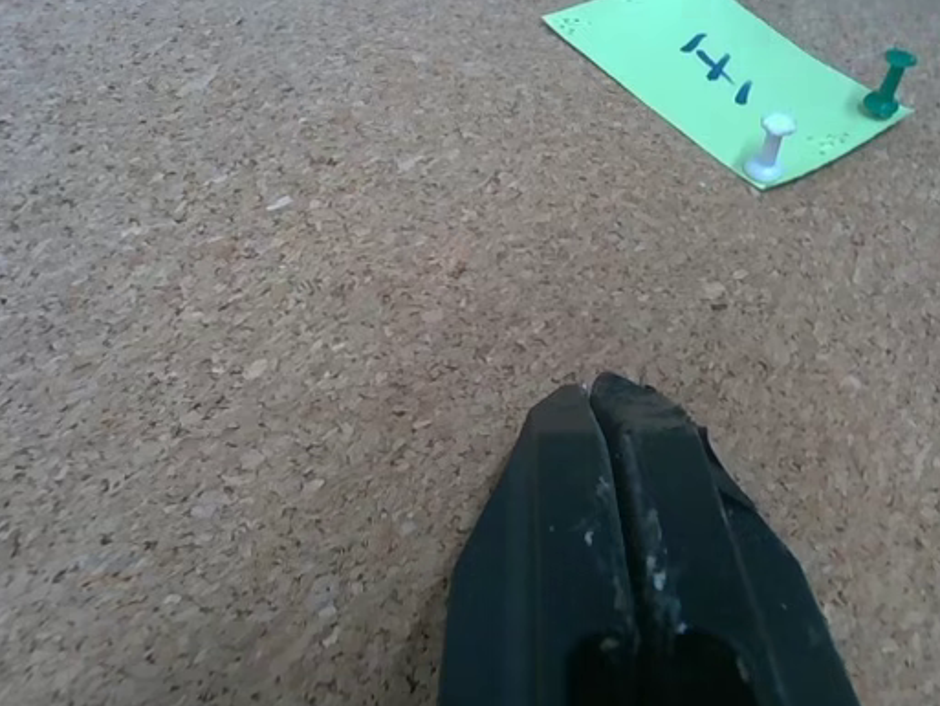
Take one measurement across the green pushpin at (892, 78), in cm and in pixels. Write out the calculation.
Real span ≈ 1.5 cm
Opposite edges: (874, 117), (906, 51)
Span in the image = √((906 − 874)² + (117 − 51)²) = 73 px
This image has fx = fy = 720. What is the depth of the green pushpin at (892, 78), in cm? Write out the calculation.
Distance from the camera = focal length × real span / span in the image = 720 × 1.5 / 73 = 14.8 cm
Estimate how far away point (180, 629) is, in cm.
8.2
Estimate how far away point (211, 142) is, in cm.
13.4
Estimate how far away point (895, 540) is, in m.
0.10
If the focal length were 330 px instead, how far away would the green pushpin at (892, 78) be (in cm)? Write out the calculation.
Distance from the camera = focal length × real span / span in the image = 330 × 1.5 / 73 = 6.8 cm
